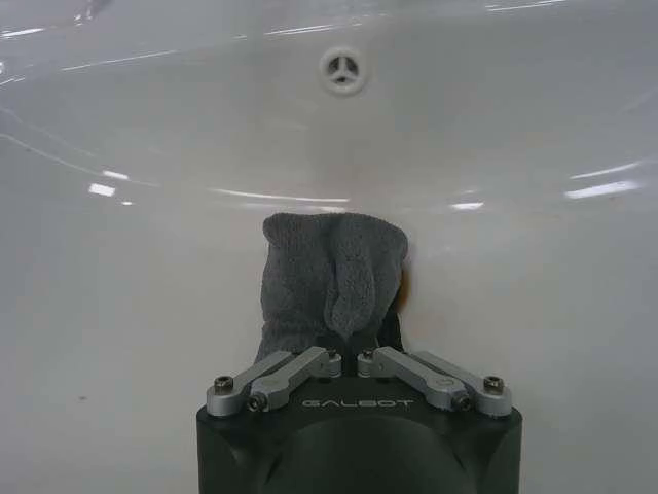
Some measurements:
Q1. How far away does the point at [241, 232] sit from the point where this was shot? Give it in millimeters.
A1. 298 mm

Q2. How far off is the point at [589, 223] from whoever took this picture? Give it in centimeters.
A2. 23.6 cm

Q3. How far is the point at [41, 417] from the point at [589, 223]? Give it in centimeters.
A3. 35.6 cm

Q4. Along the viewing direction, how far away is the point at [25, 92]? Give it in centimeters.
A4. 27.3 cm

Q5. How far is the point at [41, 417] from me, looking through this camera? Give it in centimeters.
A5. 24.7 cm

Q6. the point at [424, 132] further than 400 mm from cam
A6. no

